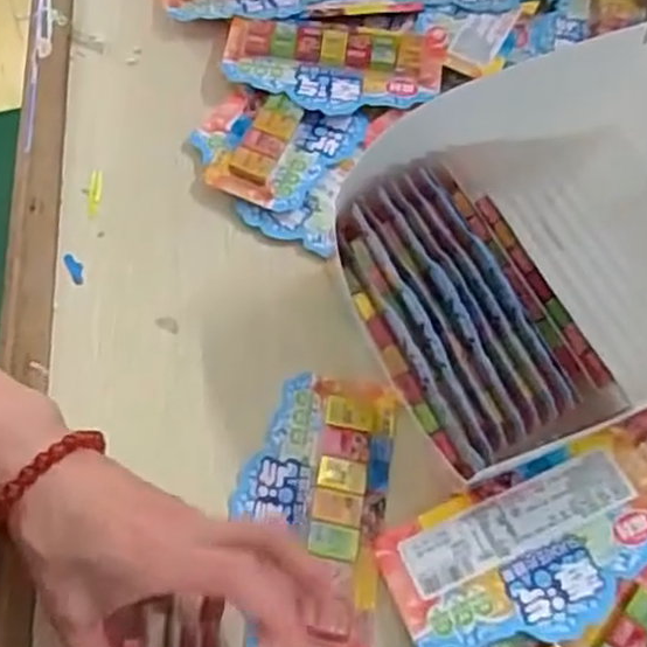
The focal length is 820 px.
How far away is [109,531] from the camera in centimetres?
35.6

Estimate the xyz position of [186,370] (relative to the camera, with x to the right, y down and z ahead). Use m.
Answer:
(-0.079, 0.026, 0.474)

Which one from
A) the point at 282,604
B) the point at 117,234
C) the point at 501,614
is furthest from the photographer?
the point at 117,234

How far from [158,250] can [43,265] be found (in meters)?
0.068

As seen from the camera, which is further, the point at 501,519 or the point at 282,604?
the point at 501,519

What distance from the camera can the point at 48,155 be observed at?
1.627ft

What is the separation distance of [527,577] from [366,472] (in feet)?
0.306

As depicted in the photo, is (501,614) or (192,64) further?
(192,64)

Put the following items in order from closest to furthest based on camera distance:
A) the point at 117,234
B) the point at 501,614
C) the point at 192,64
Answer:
the point at 501,614 → the point at 117,234 → the point at 192,64

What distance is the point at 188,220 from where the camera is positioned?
506 mm

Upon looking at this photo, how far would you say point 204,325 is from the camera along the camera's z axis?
1.591 ft

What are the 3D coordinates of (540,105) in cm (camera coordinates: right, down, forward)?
(12.0, -12.1, 45.2)

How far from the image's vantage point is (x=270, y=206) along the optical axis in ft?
1.654

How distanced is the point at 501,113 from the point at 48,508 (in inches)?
11.90

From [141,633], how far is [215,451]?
0.346 ft

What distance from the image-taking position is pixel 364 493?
17.91 inches

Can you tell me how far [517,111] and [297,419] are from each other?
210 millimetres

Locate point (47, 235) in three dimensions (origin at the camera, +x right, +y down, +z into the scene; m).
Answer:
(-0.167, -0.053, 0.486)

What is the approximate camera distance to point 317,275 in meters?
0.502

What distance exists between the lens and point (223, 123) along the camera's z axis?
52.4 cm

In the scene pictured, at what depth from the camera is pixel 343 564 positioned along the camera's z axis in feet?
1.433

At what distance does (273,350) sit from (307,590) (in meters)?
0.164

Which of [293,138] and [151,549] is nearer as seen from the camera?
[151,549]
